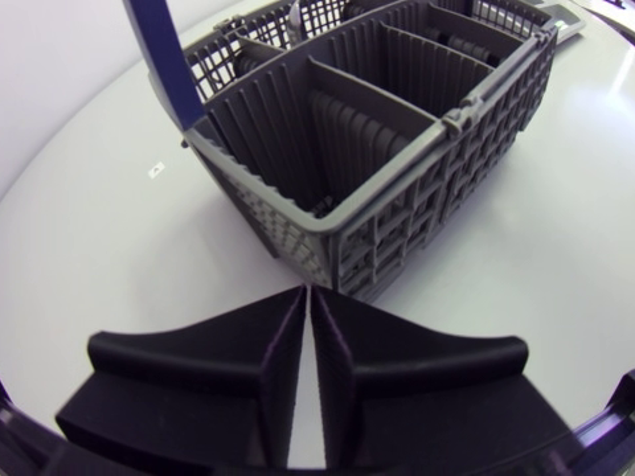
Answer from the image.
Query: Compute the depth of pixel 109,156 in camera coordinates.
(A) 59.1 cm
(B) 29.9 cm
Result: B
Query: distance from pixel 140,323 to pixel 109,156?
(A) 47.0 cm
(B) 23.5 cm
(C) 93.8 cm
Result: B
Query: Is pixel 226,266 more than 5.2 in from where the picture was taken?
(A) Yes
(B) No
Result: A
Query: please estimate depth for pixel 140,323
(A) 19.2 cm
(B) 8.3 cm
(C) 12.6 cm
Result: A
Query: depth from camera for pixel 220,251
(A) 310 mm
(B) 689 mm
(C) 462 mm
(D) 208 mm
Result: D
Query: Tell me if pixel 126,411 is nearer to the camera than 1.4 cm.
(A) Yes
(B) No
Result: B
